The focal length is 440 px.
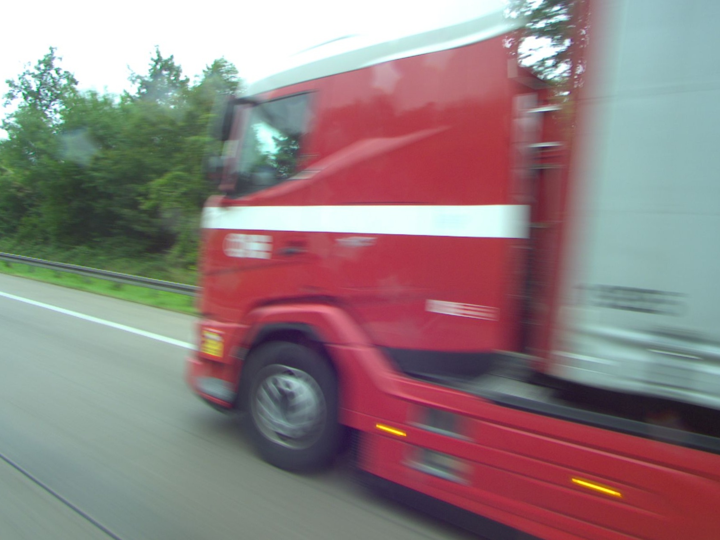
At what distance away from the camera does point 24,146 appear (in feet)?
78.4

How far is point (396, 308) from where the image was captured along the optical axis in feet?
10.2

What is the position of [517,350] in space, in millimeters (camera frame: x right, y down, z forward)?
(930, 459, 2611)

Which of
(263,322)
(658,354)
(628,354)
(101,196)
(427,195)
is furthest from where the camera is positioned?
(101,196)

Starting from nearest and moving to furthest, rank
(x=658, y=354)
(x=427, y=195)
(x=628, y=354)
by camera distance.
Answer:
(x=658, y=354)
(x=628, y=354)
(x=427, y=195)

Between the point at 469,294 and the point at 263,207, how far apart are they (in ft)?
6.33

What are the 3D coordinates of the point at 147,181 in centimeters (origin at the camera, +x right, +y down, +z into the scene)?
(-1064, -428, 2235)

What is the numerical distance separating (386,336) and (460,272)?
65 centimetres

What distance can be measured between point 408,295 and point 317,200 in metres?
1.04

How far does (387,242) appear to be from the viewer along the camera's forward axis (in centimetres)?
309

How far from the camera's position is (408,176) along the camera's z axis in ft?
10.00

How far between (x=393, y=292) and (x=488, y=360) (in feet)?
2.47

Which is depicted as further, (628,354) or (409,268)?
(409,268)

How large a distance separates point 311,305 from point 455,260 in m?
1.17

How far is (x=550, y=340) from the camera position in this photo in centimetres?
252

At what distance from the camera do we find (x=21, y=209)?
29441 millimetres

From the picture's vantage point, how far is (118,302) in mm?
13079

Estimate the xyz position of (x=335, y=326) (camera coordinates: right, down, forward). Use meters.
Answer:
(-0.18, 0.39, 3.19)

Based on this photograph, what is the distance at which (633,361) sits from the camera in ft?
7.87

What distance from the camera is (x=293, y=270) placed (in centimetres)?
350

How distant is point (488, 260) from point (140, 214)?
21955 mm

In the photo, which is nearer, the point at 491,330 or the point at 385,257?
the point at 491,330

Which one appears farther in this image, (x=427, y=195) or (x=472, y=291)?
(x=427, y=195)
